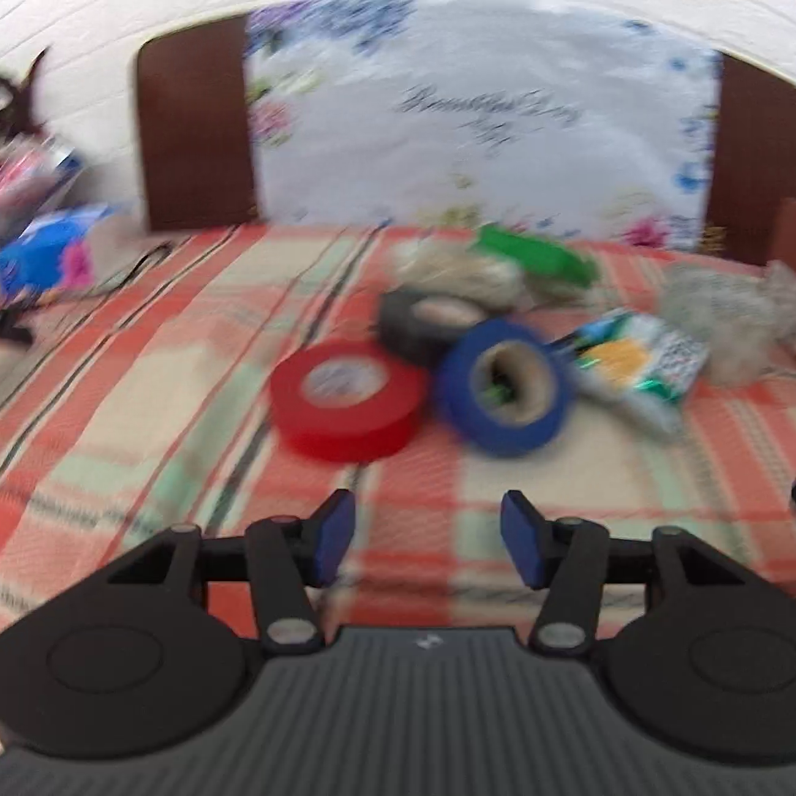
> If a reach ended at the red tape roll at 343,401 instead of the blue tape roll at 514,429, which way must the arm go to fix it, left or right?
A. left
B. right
B
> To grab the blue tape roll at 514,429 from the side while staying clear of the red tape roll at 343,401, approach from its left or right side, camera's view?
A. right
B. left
A
